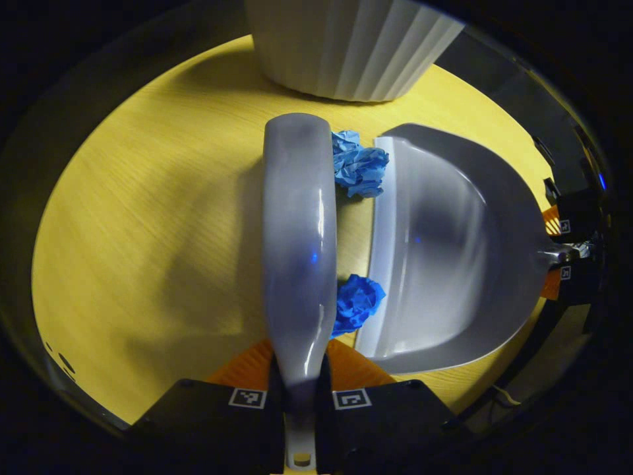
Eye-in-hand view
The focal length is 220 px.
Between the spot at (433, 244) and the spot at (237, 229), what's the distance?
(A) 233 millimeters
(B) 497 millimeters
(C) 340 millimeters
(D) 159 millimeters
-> (D) 159 millimeters
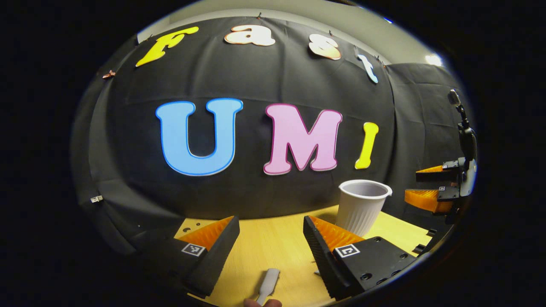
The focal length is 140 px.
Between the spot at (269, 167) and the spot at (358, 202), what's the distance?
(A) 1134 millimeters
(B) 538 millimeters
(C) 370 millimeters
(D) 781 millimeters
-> (C) 370 millimeters
